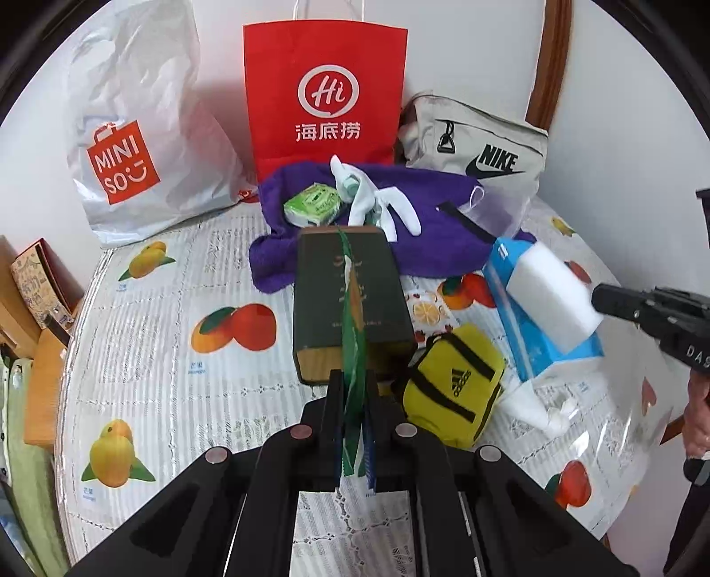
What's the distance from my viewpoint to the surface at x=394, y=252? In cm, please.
roughly 26.5 cm
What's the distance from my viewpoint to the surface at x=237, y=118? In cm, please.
roughly 35.8 cm
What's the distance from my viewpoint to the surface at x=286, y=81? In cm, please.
roughly 26.3 cm
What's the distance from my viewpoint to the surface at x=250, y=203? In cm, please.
roughly 36.1 cm
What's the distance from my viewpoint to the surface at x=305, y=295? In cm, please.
roughly 18.2 cm
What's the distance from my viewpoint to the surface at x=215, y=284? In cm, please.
roughly 26.2 cm
